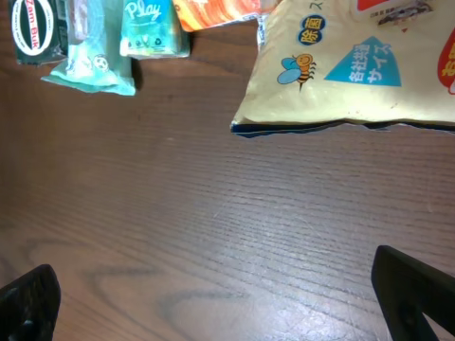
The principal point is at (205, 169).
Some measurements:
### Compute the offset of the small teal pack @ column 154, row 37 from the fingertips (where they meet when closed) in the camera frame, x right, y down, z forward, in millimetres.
(-37, -130, 127)

